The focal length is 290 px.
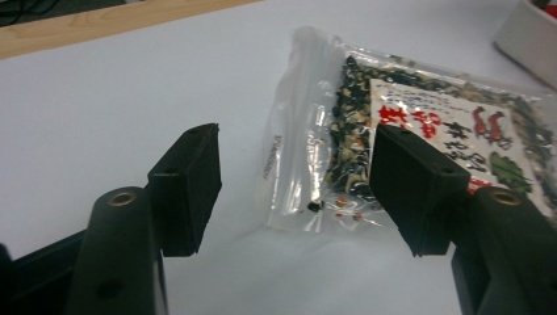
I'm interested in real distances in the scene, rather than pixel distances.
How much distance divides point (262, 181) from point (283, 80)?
98mm

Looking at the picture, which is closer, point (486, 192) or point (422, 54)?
point (486, 192)

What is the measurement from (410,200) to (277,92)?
0.17 metres

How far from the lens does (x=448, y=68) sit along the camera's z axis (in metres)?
0.26

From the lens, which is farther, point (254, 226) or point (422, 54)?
point (422, 54)

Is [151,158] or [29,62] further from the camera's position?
[29,62]

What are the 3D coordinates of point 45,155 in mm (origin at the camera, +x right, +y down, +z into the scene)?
(-153, -2, 185)

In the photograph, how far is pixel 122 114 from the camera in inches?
8.22

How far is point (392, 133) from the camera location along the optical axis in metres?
0.10

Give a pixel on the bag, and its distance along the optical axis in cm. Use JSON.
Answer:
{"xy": [354, 117], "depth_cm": 21.1}

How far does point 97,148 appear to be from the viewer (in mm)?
192

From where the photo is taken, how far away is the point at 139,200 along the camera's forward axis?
0.07 metres

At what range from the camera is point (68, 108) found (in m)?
0.21

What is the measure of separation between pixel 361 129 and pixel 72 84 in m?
0.22

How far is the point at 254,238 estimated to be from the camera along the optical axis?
0.565 ft

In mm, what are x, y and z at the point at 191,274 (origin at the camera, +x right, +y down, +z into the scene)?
(-49, 65, 158)

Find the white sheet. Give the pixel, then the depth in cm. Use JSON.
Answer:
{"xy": [120, 110], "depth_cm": 21.0}

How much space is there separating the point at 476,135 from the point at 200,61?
23.0cm

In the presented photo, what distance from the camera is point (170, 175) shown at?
0.242 ft
